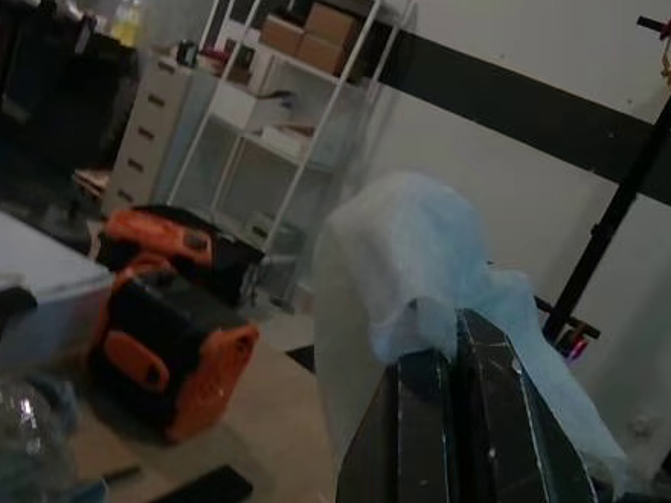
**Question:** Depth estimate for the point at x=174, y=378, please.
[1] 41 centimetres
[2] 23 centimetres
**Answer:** [1]

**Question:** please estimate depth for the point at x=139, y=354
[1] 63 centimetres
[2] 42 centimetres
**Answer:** [2]

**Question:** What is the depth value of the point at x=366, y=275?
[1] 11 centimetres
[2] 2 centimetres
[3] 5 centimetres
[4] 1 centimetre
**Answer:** [1]

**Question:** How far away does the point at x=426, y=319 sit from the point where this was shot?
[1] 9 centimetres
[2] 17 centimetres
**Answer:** [1]

